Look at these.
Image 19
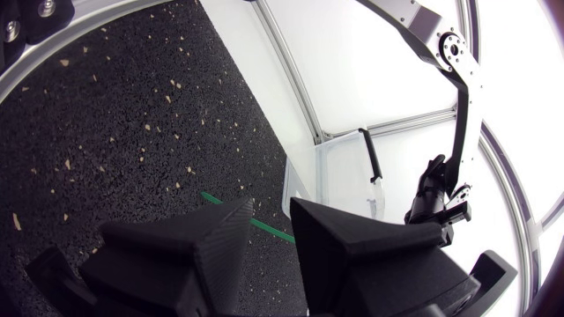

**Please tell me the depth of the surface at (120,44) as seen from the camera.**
From the look of it, the surface at (120,44) is 11.4 centimeters from the camera.

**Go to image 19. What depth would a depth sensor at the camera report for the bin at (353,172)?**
The bin at (353,172) appears at a camera distance of 31.7 centimeters.

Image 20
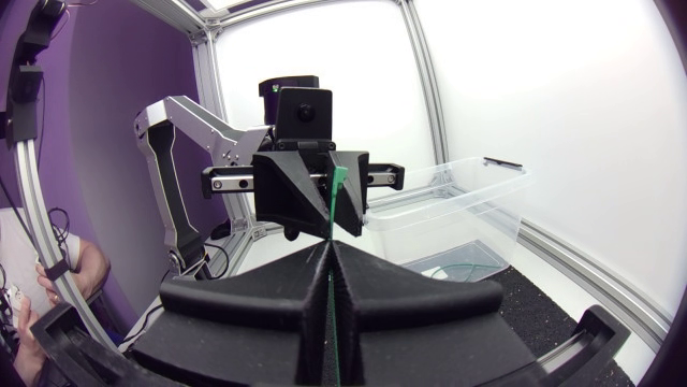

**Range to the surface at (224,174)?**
The image puts the surface at (224,174) at a depth of 17.4 centimeters.

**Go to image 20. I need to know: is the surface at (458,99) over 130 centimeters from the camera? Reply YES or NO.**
NO

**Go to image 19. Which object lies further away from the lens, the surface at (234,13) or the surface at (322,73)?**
Given the surface at (234,13) and the surface at (322,73), the farther one from the lens is the surface at (322,73).

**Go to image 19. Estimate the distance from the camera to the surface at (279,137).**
The camera sees the surface at (279,137) at a depth of 46.7 centimeters.

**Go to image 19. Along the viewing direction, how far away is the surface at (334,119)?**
Along the camera's viewing axis, the surface at (334,119) is 82.9 centimeters out.

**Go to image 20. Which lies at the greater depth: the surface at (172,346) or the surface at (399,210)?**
Of the surface at (172,346) and the surface at (399,210), the more distant from the viewpoint is the surface at (399,210).

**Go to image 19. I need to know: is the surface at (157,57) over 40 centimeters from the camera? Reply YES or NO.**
NO

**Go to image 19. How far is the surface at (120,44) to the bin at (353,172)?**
The surface at (120,44) and the bin at (353,172) sit about 35.6 centimeters from each other.

